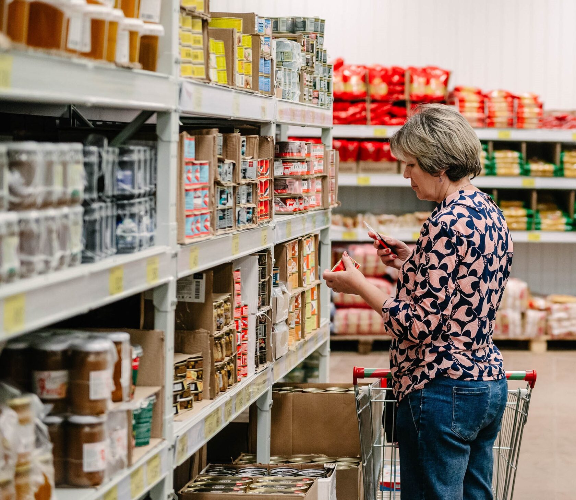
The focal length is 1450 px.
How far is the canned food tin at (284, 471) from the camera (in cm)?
373.9
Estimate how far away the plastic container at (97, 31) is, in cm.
285.4
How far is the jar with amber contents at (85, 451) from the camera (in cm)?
286.6
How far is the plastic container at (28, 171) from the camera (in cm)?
269.4
